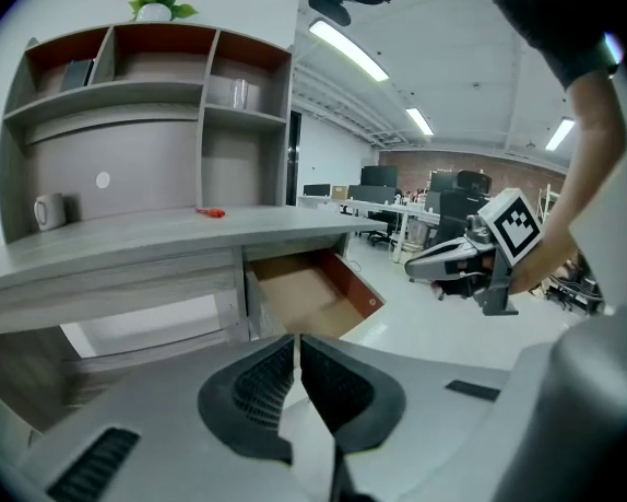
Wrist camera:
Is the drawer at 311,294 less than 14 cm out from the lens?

No.

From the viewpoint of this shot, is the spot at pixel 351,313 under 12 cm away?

No.

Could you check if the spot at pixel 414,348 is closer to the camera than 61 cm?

No.

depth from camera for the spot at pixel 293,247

26.5 cm.

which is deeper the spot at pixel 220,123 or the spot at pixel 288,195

The spot at pixel 288,195.

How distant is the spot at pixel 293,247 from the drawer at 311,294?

9.5 cm.

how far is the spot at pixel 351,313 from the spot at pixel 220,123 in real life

61.3 cm.

